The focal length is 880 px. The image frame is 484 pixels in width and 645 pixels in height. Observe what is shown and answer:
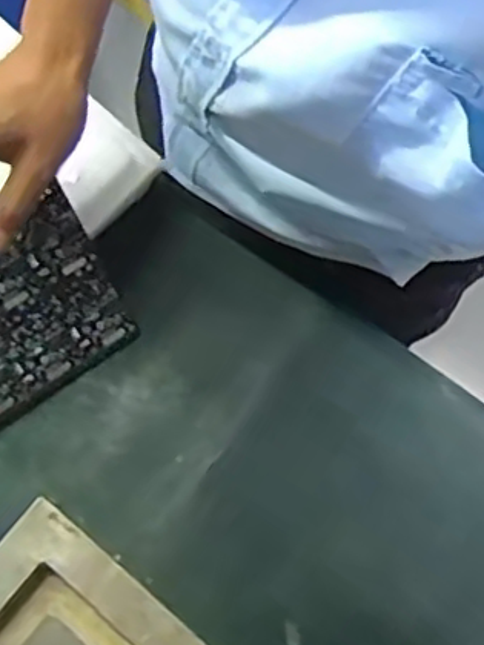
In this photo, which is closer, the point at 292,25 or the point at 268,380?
the point at 292,25

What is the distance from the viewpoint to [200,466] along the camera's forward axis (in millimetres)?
639

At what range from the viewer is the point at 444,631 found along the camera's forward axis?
61.4cm

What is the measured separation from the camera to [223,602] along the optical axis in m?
0.61

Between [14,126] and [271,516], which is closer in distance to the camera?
[14,126]

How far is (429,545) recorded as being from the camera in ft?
2.08

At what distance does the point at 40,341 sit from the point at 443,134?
14.84 inches

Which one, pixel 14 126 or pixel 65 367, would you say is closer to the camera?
pixel 14 126

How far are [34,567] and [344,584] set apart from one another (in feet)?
0.69

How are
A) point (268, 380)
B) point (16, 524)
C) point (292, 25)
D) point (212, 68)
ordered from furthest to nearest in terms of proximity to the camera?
point (268, 380), point (16, 524), point (212, 68), point (292, 25)

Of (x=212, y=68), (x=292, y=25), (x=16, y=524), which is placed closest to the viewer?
(x=292, y=25)

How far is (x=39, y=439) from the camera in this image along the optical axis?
629 mm

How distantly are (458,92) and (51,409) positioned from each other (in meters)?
0.42

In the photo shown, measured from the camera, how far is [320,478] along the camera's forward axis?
642 mm

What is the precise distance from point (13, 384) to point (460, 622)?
345 mm

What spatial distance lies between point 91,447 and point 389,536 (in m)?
0.22

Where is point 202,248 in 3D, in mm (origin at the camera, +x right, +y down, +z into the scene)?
(-30, -56, 654)

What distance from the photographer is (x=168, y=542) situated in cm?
62.1

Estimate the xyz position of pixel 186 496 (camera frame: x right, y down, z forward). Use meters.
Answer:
(-0.039, 0.121, 0.633)

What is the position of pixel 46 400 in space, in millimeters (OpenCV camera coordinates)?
(-140, 55, 639)

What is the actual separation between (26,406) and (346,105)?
1.195 ft

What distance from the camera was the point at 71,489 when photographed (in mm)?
624

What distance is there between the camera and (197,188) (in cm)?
62.6
